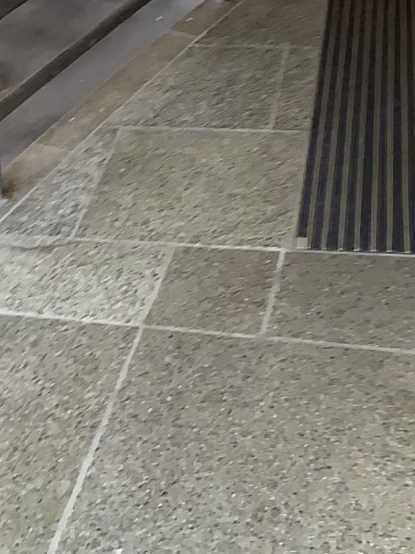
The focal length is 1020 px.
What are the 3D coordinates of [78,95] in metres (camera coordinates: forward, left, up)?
(3.01, 0.39, 0.54)

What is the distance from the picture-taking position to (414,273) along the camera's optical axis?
7.54 feet

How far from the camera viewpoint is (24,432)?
2.00m

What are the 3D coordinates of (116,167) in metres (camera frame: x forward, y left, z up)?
(2.74, 0.25, 0.29)

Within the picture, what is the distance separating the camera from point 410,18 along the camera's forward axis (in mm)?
3341

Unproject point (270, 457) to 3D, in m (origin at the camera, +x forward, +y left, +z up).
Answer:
(1.92, -0.12, -0.33)

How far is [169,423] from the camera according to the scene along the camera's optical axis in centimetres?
201

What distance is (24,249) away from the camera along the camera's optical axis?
8.13ft

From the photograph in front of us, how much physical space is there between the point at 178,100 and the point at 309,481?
147 cm

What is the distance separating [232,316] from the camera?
7.32 feet

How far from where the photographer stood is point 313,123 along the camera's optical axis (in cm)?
285

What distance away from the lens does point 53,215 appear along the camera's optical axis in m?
2.57

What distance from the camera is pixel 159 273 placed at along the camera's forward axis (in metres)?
2.37
